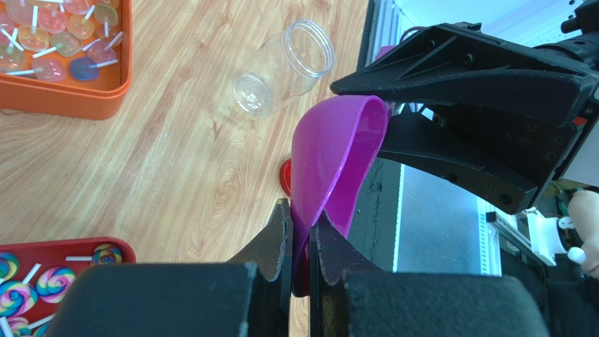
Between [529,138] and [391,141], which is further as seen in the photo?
[391,141]

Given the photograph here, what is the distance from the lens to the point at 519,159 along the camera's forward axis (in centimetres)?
17.5

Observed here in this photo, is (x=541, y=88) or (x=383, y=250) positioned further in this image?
(x=383, y=250)

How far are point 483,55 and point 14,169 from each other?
34.9 centimetres

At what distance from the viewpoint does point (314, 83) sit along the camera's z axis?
340 millimetres

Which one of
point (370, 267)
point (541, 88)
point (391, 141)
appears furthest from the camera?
point (391, 141)

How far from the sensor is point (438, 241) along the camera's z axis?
631 mm

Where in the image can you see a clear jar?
(281, 66)

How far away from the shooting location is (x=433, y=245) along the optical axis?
0.614m

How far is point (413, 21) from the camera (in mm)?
809

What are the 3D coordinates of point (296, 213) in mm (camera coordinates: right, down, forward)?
(-3, 16, 118)

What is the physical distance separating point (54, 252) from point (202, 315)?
0.290m

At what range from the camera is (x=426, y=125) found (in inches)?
8.45

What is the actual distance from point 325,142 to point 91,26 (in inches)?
12.01

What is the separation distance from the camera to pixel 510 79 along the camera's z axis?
144 millimetres

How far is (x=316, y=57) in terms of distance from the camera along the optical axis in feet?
1.138

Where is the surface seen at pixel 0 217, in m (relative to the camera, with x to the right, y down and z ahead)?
(-0.235, 0.036, 0.233)

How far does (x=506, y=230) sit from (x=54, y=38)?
1033mm
